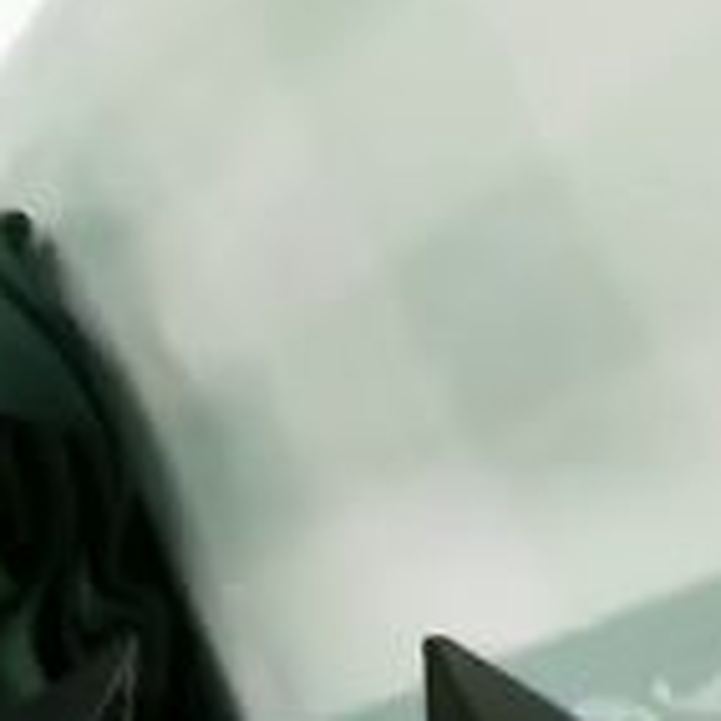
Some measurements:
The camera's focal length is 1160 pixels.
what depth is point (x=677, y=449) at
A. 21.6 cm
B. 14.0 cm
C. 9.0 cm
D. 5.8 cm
A.

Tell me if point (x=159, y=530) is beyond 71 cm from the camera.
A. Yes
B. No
B.

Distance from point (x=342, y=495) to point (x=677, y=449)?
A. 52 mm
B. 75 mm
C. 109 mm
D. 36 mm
B.

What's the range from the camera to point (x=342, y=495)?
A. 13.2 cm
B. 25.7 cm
B.

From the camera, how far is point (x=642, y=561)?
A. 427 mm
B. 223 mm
B.

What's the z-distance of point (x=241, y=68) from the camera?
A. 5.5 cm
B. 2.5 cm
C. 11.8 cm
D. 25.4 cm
D.

